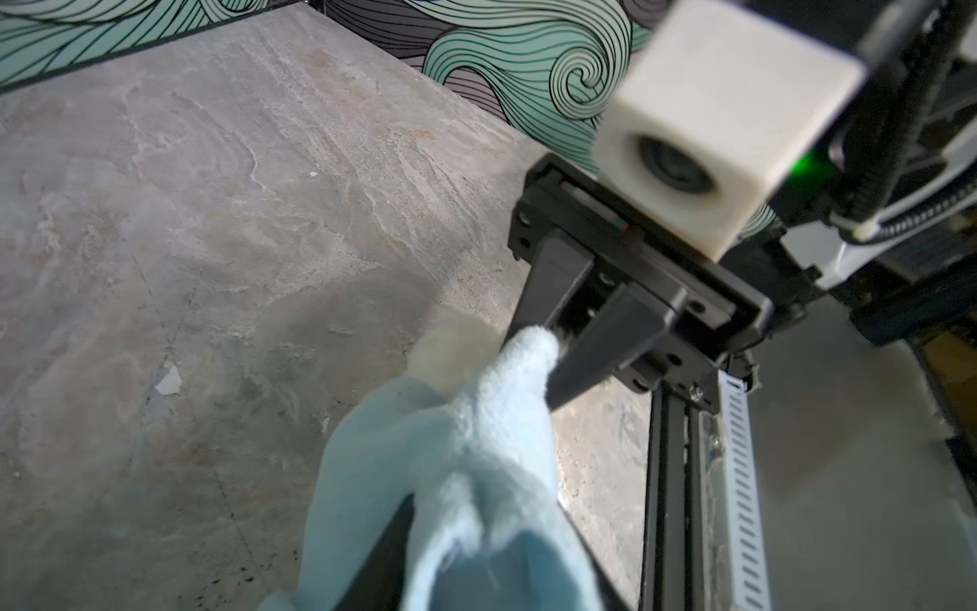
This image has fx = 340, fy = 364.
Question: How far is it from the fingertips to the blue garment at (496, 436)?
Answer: 2.4 centimeters

